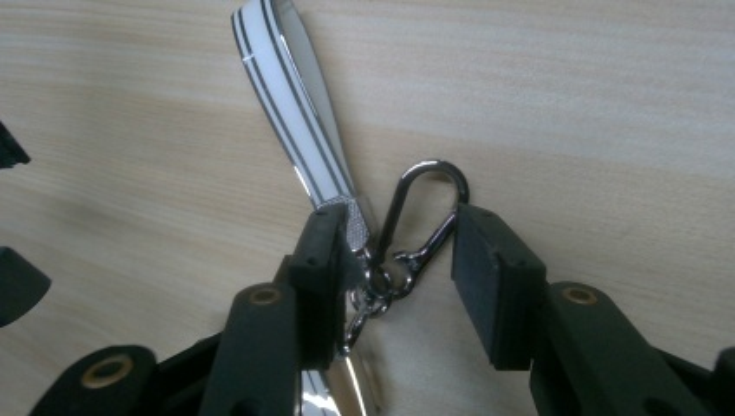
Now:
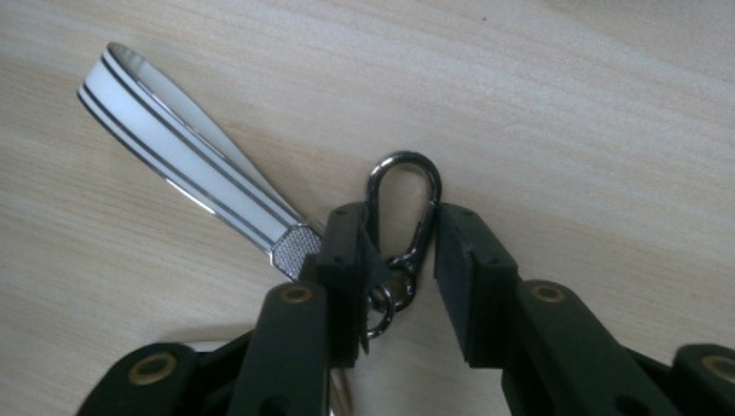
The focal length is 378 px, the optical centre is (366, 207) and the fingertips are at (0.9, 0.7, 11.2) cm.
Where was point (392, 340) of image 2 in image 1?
[418, 336]
